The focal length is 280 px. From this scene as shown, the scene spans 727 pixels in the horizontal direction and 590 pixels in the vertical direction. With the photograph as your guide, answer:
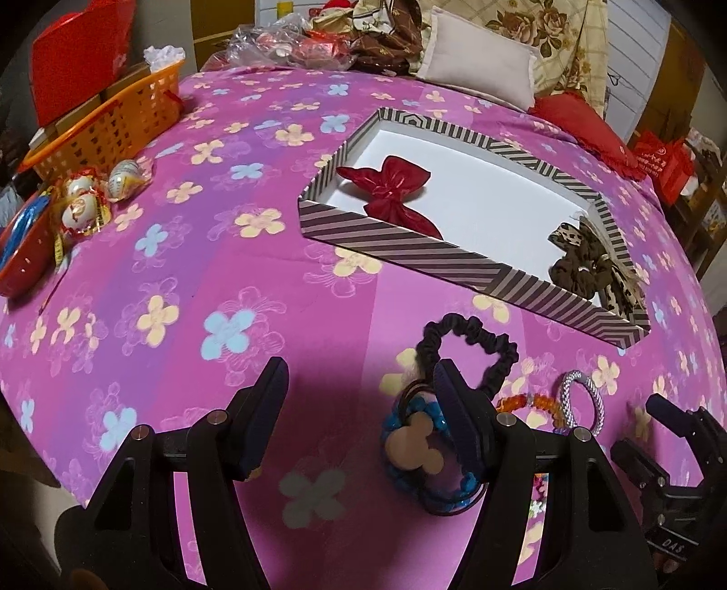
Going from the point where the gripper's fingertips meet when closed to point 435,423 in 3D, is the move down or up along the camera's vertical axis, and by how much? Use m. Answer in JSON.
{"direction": "down", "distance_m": 0.035}

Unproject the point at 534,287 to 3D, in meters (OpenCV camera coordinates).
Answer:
(0.122, -0.006, 0.168)

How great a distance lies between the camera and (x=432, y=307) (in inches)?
7.39

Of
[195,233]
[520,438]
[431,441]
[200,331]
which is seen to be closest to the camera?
[520,438]

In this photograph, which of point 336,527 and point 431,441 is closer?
point 336,527

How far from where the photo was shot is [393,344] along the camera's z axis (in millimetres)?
171

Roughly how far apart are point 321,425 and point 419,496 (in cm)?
6.6

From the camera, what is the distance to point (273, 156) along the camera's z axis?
0.909 feet

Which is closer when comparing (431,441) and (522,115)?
(431,441)

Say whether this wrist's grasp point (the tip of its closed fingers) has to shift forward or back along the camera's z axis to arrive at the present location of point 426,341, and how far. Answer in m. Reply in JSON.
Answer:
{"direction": "forward", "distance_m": 0.034}

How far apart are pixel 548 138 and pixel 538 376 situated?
58.6 centimetres

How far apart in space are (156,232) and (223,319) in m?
0.13

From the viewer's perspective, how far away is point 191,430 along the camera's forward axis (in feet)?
0.21

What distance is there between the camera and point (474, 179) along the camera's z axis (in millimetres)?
279

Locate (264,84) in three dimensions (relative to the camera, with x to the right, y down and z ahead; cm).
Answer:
(-20.8, -46.6, 45.6)

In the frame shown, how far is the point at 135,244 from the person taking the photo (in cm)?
19.9

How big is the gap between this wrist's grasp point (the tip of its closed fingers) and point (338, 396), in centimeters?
3.2

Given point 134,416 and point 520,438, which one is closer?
point 520,438

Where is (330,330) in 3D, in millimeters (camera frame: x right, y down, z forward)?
(-18, 21, 173)

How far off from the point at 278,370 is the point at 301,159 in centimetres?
24.8

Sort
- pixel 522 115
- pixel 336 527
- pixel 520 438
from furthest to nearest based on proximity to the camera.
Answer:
pixel 522 115 > pixel 336 527 > pixel 520 438

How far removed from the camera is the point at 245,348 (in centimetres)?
16.1

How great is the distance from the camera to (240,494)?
114mm

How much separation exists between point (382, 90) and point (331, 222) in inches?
17.79

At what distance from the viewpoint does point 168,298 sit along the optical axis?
0.569ft

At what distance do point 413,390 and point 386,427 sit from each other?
2.5 cm

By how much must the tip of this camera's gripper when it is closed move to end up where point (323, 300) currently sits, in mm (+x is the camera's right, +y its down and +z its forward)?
(-24, -32, 53)
